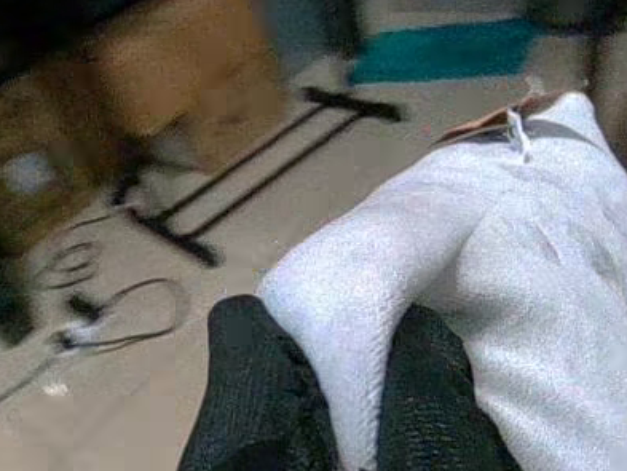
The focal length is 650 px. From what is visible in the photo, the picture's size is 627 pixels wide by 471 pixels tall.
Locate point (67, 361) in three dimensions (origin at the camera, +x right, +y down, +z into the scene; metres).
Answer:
(-0.474, 0.243, 1.218)

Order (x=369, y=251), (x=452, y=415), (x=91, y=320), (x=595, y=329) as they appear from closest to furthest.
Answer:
(x=452, y=415) → (x=369, y=251) → (x=595, y=329) → (x=91, y=320)

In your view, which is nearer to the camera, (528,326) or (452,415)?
(452,415)

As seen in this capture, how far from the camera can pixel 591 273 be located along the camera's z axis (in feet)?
0.410

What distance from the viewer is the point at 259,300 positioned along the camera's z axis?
8.0 centimetres

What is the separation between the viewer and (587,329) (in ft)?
0.351

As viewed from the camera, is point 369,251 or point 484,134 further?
point 484,134

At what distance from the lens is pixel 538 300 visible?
0.105 metres

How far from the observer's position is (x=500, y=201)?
0.140 meters

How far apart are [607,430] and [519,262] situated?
30 millimetres

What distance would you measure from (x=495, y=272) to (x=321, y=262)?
0.122 feet

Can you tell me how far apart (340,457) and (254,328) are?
1.8cm

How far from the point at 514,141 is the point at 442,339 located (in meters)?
0.130

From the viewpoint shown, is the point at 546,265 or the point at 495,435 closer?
the point at 495,435

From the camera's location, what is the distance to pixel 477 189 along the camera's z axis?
14.8 centimetres

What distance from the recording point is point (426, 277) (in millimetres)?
87

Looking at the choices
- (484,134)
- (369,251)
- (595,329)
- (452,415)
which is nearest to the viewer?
(452,415)

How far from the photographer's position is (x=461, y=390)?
0.066m

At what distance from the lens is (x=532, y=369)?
0.096m

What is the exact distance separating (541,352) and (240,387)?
54 mm

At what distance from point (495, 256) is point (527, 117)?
110mm

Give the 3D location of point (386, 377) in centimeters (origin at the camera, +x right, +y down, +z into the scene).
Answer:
(0.7, 1.5, 6.6)

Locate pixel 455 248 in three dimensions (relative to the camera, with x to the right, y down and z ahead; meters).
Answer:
(0.022, 0.002, 0.102)
